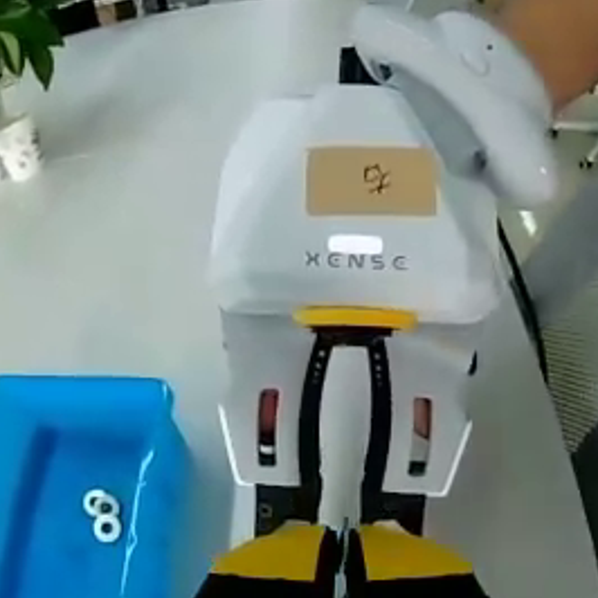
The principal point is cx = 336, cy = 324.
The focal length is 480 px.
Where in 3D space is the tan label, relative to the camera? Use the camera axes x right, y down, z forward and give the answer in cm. [0.4, -2.6, 9.0]
